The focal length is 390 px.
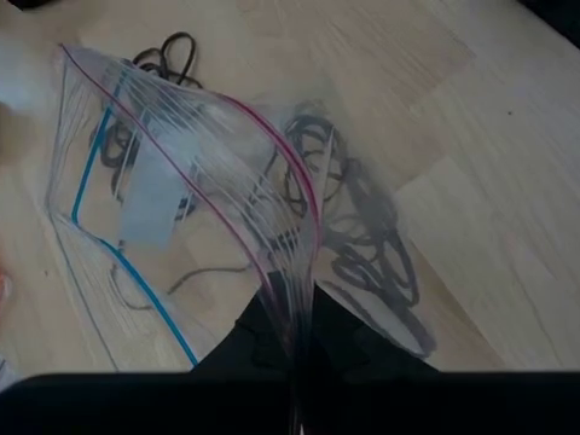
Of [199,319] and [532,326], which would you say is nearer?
[532,326]

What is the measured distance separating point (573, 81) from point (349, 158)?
0.114 meters

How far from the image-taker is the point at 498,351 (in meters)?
0.202

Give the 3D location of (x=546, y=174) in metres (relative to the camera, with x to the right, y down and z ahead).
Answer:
(0.126, -0.021, 0.202)

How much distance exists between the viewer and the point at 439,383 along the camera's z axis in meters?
0.037

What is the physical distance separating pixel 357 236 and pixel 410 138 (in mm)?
63

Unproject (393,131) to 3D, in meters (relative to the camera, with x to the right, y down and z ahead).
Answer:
(0.059, -0.050, 0.233)

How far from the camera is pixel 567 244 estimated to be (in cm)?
19.6

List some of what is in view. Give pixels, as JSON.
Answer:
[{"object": "clear zip bag", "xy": [184, 181]}]

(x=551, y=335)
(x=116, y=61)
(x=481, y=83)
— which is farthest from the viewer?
(x=116, y=61)

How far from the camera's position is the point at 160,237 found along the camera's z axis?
0.290 meters

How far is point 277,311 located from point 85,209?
302 millimetres

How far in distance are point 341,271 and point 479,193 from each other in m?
0.085

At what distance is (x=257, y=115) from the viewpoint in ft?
0.877

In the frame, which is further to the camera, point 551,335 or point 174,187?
point 174,187

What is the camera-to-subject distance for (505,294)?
203 millimetres

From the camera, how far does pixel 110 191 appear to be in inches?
12.37

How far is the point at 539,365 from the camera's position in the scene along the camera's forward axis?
7.67 inches
